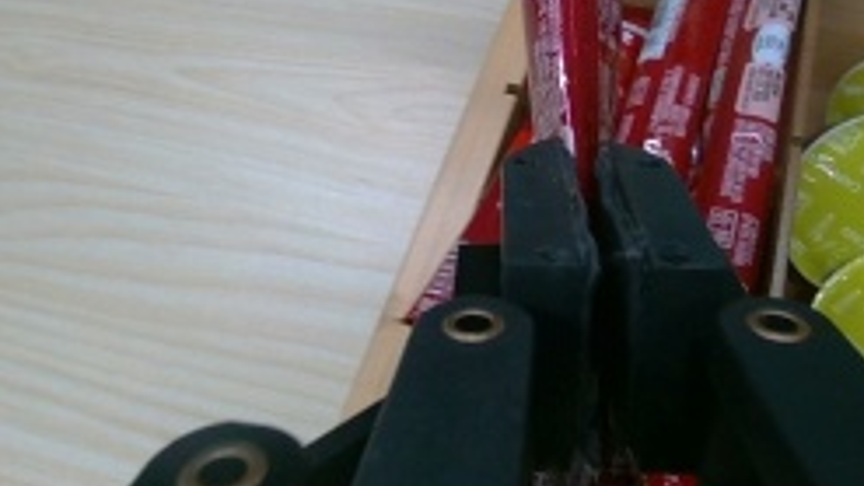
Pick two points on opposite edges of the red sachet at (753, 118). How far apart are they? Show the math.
Real size ≈ 1.5 cm
Endpoints: (714, 112), (776, 123)
Apparent size = √((776 − 714)² + (123 − 112)²) = 63 px
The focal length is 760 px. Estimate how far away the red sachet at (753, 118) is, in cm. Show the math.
Distance from the camera = focal length × real size / apparent size = 760 × 1.5 / 63 = 18.1 cm
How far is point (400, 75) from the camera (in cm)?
30.2
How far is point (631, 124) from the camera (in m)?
0.197
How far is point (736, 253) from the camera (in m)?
0.166
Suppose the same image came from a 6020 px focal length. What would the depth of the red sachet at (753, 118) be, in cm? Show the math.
Distance from the camera = focal length × real size / apparent size = 6020 × 1.5 / 63 = 143.3 cm
